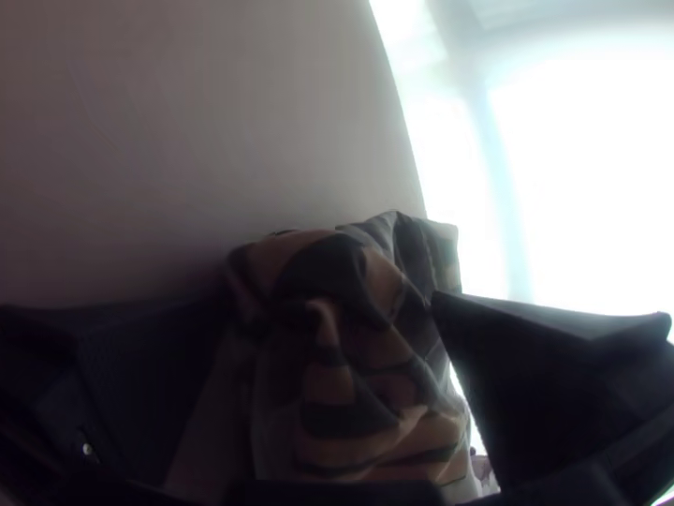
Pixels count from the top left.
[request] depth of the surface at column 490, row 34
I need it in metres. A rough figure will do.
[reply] 0.52m
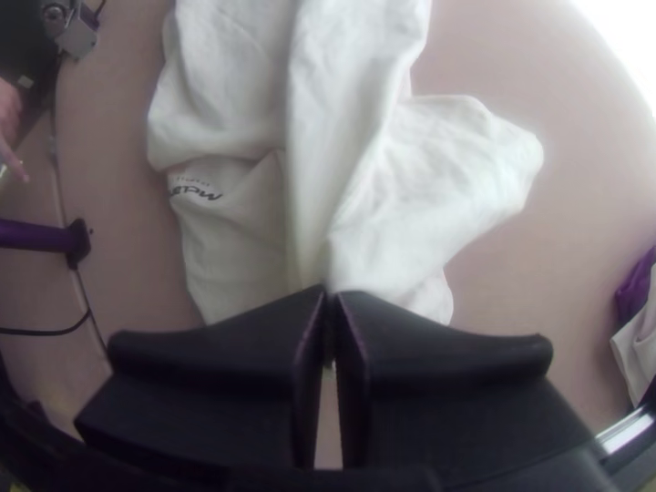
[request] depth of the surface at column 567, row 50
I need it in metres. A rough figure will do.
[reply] 0.23m
